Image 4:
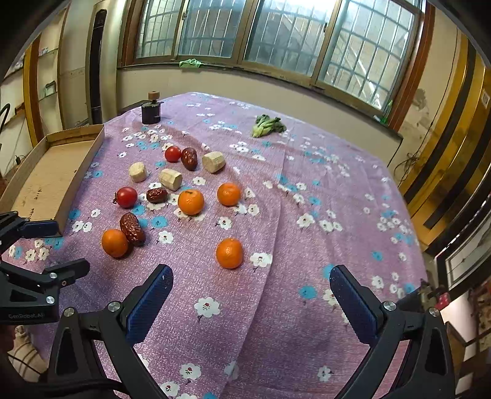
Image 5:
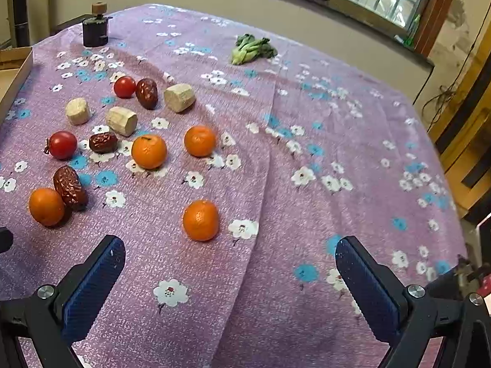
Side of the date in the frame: left.
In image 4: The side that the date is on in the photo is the left.
